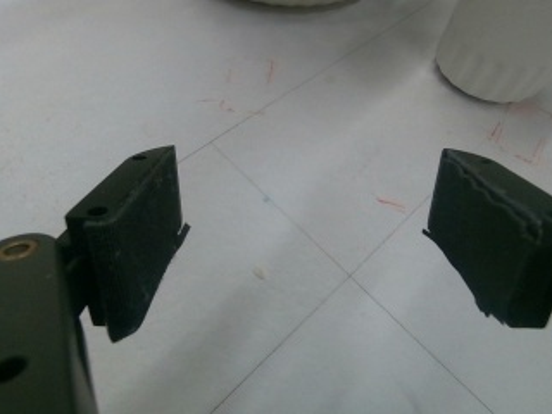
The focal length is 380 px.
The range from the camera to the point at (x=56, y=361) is 4.9 cm.
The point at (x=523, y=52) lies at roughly 17.5 cm from the camera.
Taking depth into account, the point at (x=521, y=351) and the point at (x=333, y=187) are 10.0 cm apart.
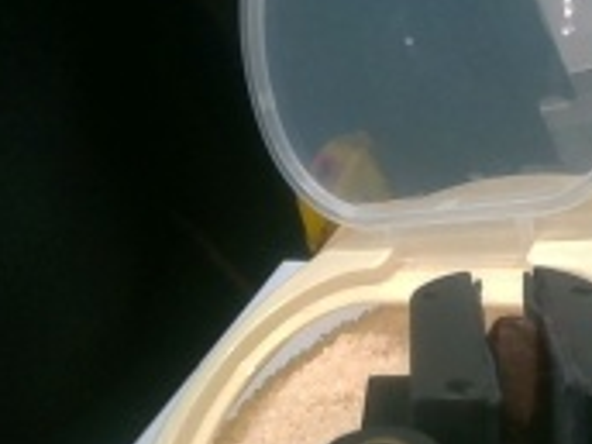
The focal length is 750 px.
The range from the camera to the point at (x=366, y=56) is 26.1 cm.
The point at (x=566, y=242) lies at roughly 21.0 cm from the camera.
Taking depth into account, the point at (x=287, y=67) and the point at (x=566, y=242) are 13.0 cm apart.
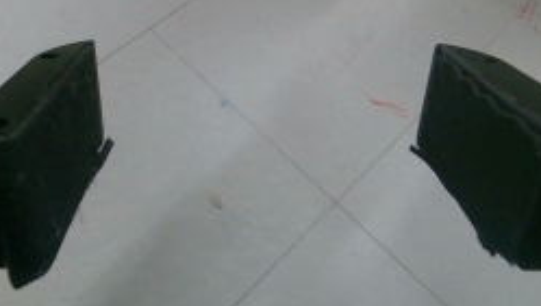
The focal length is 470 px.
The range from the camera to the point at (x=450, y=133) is 10.1 cm.
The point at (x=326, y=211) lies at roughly 15.0 cm from the camera.
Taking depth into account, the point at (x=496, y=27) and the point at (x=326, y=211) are 10.6 cm apart.
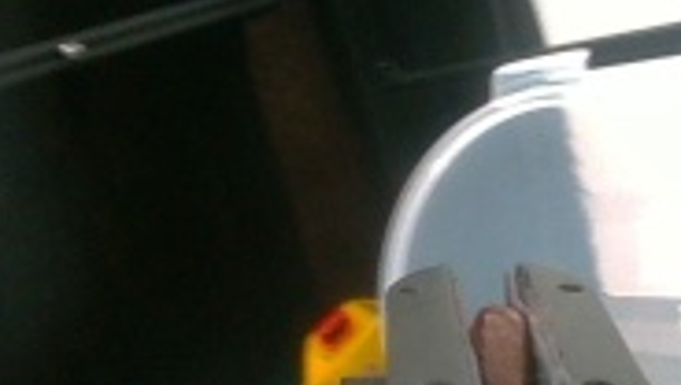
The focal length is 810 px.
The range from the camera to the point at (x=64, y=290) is 133.7 cm.
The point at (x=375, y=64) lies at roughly 159.6 cm from the camera.
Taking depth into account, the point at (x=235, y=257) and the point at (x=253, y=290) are 7.8 cm apart.
